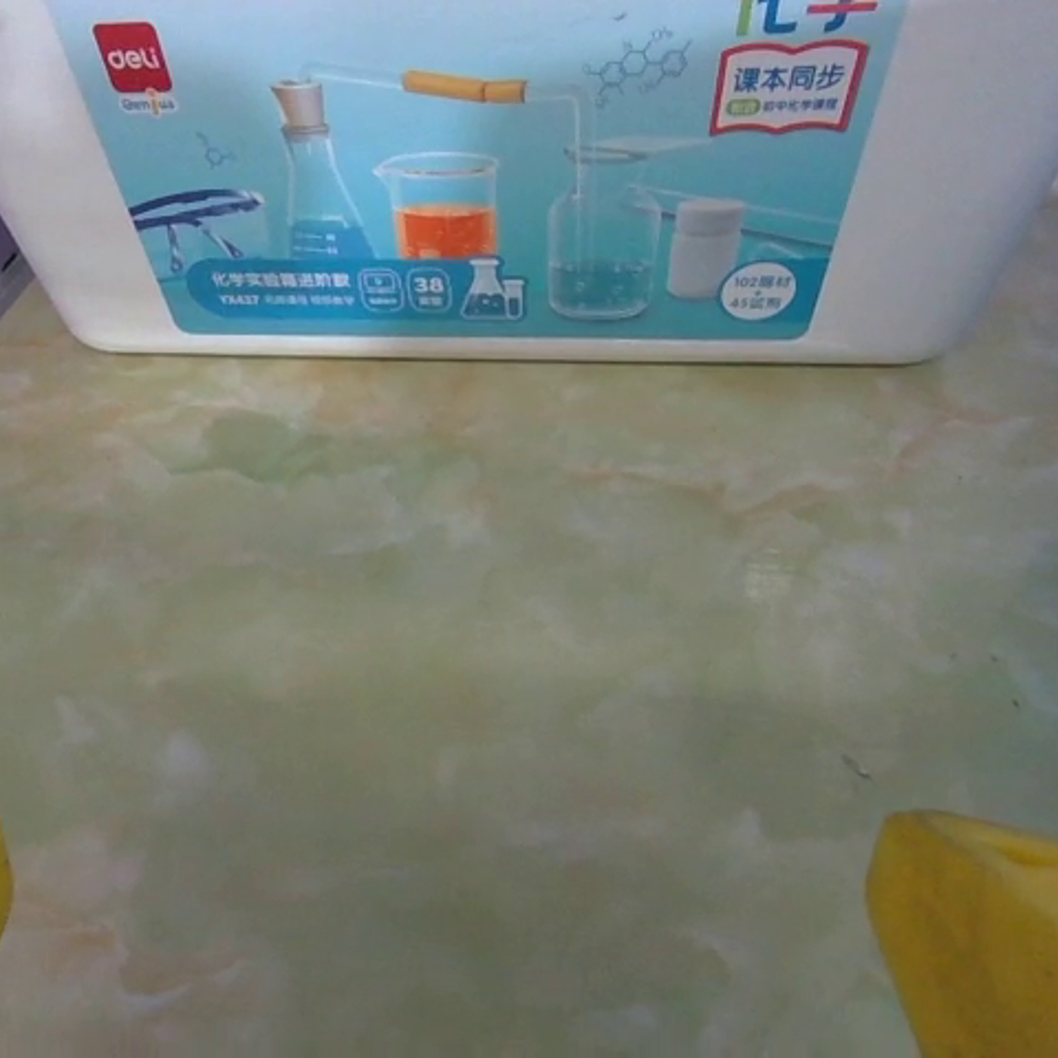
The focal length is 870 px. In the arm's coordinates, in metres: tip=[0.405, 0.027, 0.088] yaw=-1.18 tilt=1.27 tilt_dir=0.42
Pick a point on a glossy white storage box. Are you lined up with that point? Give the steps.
Glossy white storage box: pixel (492, 177)
Spot straight below the gripper: (469, 998)
Offset right in the image ≈ 0.011 m
Offset up in the image ≈ 0.163 m
Image right, in the arm's axes = (cos(yaw), sin(yaw)) = (cos(-1.18), sin(-1.18)) = (0.381, -0.925)
Image up, in the arm's axes = (-sin(yaw), cos(yaw)) = (0.925, 0.381)
Move = offset right × image right + offset up × image up = 0.011 × (0.381, -0.925) + 0.163 × (0.925, 0.381) = (0.155, 0.052) m
New position = tip + move = (0.405, 0.027) + (0.155, 0.052) = (0.560, 0.079) m
Length of the move = √(0.155² + 0.052²) = 0.163 m
Lined up (within 0.02 m)? 0.163 ≥ 0.02, so no
